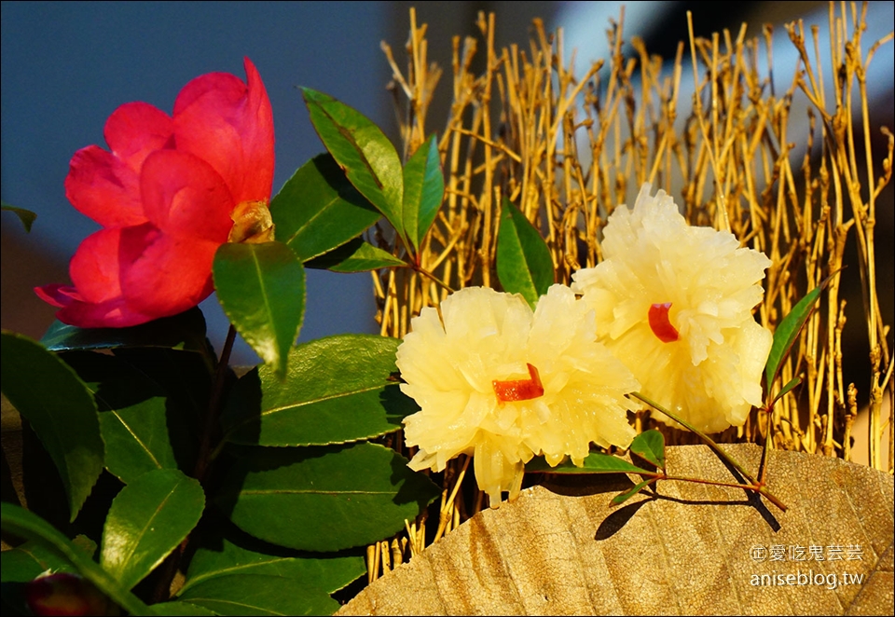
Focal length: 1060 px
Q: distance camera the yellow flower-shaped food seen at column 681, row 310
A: 26.1 cm
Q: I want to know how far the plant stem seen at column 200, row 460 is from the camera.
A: 27.4 cm
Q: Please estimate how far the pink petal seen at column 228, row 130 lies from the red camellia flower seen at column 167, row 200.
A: 2.6 cm
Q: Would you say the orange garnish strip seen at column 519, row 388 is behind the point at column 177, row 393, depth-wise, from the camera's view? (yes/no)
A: no
